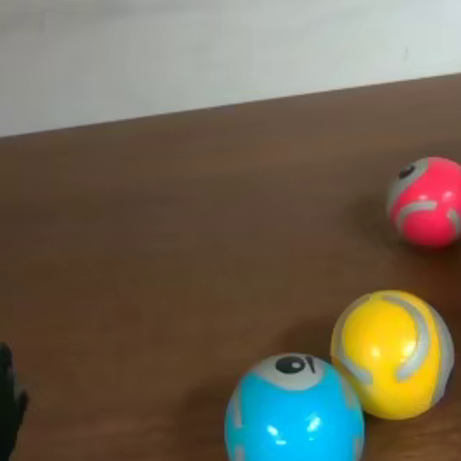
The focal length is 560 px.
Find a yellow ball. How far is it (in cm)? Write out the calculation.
Pixel: (391, 335)
Edge pixels: (360, 299), (430, 406)
Span in pixels = √((430 − 360)² + (406 − 299)²) = 128 px
Actual span ≈ 5.6 cm
Distance from the camera = focal length × actual span / span in pixels = 560 × 5.6 / 128 = 24.5 cm
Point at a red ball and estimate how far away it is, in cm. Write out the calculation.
Pixel: (434, 201)
Edge pixels: (431, 157), (431, 246)
Span in pixels = 246 − 157 = 89 px
Actual span ≈ 5.6 cm
Distance from the camera = focal length × actual span / span in pixels = 560 × 5.6 / 89 = 35.2 cm
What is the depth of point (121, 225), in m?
0.45
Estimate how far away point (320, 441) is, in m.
0.22
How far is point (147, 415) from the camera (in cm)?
29.5
